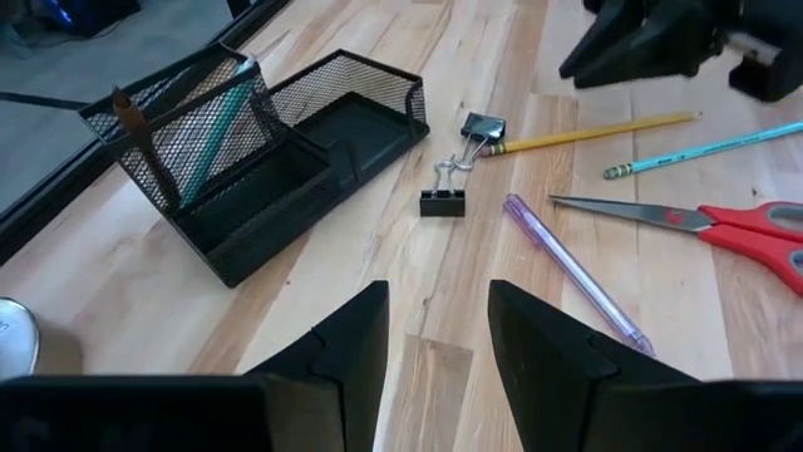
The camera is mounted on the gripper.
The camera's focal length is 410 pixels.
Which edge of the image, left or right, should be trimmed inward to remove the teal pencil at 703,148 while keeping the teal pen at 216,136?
Right.
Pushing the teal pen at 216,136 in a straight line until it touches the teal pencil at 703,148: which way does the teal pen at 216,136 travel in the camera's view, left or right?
Right.
